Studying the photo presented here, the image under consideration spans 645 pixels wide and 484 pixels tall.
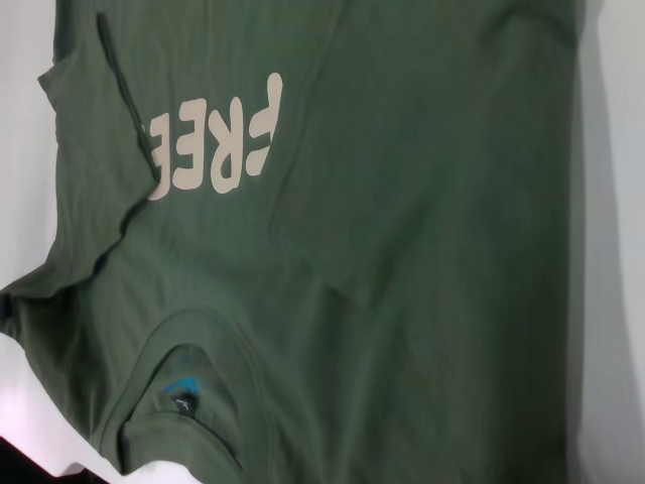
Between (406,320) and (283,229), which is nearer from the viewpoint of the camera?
(406,320)

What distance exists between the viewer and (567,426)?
0.613 ft

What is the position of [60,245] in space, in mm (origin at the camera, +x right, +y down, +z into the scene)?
(-224, 1, 514)

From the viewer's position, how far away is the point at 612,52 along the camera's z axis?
0.181 meters

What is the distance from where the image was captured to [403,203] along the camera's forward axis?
0.230 metres

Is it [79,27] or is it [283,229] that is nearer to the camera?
[283,229]

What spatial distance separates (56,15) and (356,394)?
454 millimetres

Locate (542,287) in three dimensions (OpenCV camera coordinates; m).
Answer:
(0.066, 0.013, 0.189)

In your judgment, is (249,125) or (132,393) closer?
(249,125)

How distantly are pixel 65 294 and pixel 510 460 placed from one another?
0.417m

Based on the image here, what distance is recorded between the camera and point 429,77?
22.3cm

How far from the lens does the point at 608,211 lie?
0.180 m

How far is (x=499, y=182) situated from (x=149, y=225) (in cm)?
26.6

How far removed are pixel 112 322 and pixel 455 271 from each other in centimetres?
30.8

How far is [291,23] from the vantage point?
29.2 cm

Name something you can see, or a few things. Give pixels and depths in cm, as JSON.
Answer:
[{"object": "shirt", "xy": [423, 221], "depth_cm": 22.1}]

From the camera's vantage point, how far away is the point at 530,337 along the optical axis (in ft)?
0.622

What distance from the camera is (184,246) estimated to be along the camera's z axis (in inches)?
14.26
